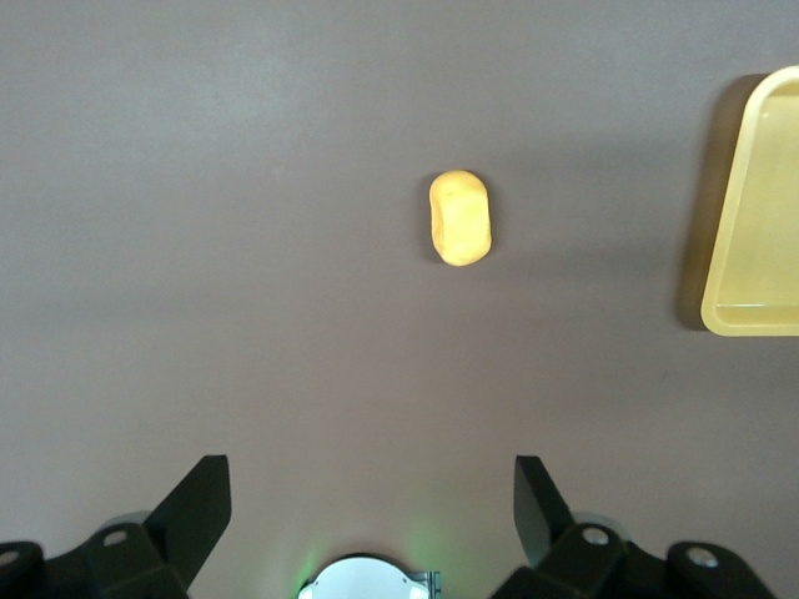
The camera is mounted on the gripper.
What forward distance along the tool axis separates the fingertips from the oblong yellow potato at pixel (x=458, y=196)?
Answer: 30.4 centimetres
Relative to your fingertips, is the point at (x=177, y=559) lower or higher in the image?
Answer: Lower
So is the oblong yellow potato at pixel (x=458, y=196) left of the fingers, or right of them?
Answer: Right
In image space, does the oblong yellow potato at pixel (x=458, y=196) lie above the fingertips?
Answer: Yes
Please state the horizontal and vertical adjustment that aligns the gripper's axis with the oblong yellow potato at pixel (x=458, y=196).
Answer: 6.2 centimetres to the right, then 13.8 centimetres up
